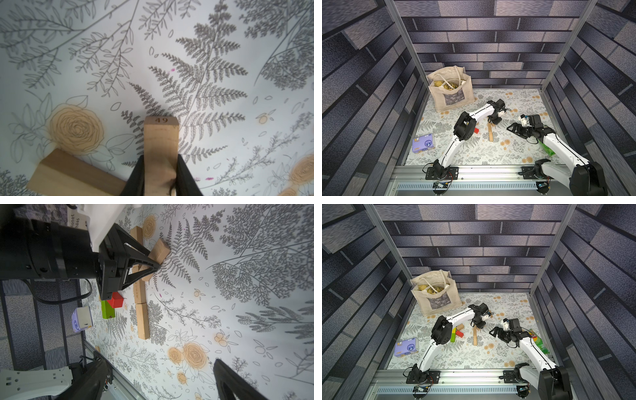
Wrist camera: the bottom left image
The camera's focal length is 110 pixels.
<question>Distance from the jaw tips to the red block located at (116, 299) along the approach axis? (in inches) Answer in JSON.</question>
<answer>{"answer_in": 8.3}</answer>
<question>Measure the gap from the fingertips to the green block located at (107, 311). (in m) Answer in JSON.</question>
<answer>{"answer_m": 0.299}</answer>
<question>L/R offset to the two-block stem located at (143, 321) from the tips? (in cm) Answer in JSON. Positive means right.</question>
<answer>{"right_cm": -3.6}</answer>
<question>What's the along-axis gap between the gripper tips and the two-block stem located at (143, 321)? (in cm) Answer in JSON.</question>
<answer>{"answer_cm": 13.6}</answer>
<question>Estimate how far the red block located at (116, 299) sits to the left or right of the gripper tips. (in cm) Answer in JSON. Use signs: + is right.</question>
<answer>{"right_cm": -11.7}</answer>
